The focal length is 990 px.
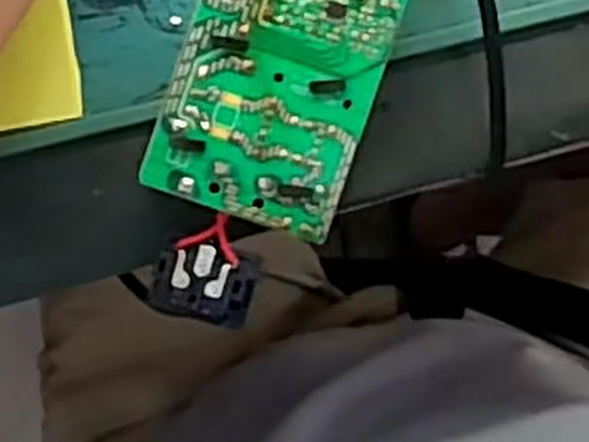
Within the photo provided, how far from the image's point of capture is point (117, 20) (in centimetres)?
30.0

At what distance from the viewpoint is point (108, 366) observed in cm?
57.2

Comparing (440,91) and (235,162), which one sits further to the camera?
(440,91)

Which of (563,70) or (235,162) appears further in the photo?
(563,70)

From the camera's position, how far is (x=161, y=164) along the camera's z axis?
28.2 cm

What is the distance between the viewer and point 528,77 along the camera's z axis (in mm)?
319

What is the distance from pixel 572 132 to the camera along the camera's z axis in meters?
0.32

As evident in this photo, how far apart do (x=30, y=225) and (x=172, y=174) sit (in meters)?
0.06

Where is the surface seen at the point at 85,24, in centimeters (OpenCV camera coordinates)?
(-6.5, -6.1, 29.9)

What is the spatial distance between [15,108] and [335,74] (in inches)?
3.87

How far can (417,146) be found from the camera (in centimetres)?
31.5

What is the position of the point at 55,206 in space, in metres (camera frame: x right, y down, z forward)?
(-0.076, -0.005, 0.309)

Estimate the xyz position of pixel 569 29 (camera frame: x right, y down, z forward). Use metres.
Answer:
(0.085, -0.060, 0.314)

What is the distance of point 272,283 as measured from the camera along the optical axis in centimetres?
63.2

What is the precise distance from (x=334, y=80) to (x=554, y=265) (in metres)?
0.41

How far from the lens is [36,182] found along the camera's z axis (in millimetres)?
305

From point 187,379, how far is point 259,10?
1.083 ft

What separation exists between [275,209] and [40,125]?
7.8 cm

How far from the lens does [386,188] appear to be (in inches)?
12.39

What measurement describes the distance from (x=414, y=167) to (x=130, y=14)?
0.330ft
